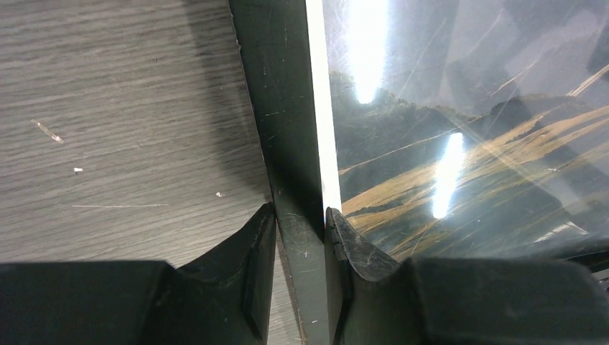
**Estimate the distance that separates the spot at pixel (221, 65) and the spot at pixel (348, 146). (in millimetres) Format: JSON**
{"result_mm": 66}

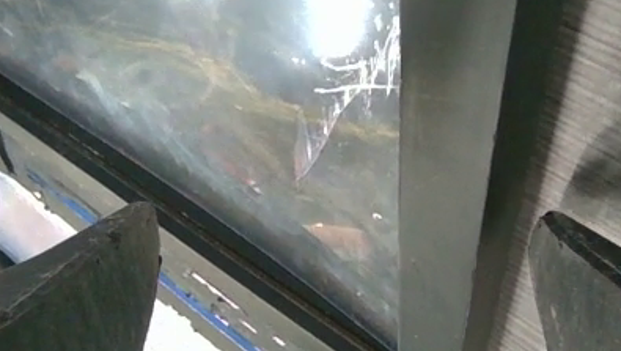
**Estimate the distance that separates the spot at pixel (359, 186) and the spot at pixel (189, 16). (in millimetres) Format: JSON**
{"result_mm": 72}

